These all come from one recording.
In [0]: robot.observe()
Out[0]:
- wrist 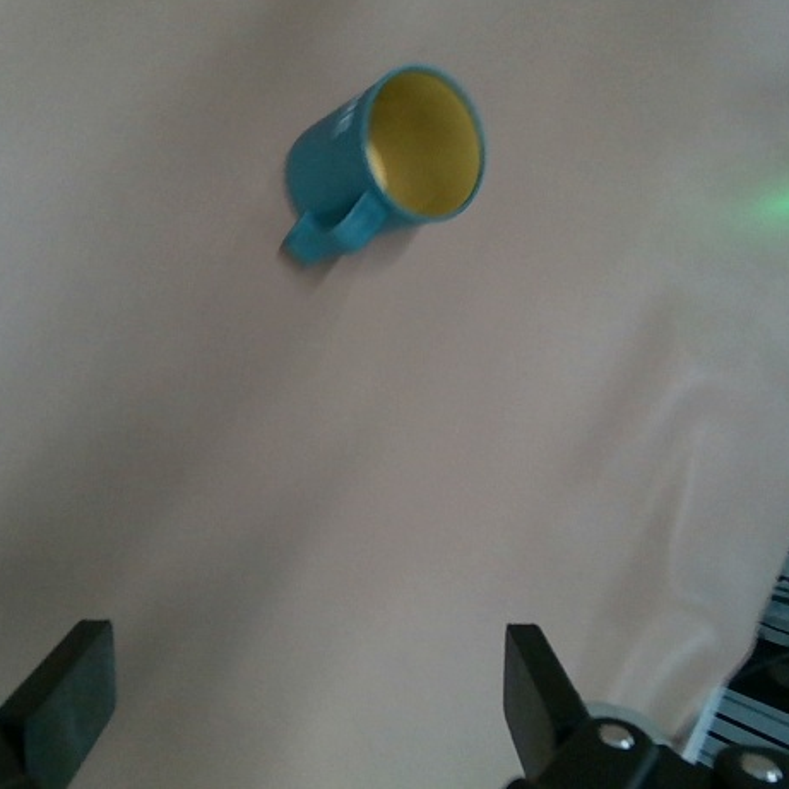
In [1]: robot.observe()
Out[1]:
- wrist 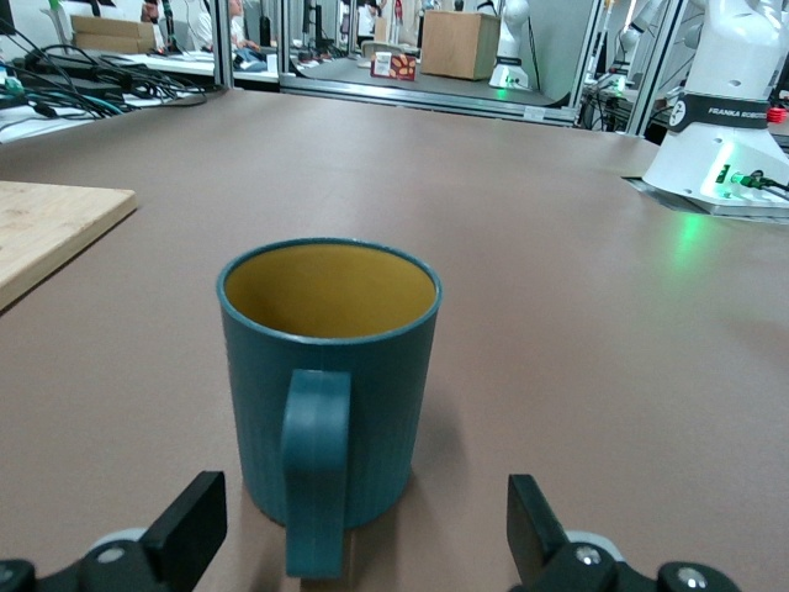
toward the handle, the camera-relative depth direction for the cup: closer
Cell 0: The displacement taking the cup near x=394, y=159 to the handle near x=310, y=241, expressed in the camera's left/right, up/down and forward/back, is 5.1 cm left, 6.0 cm down and 3.4 cm back.
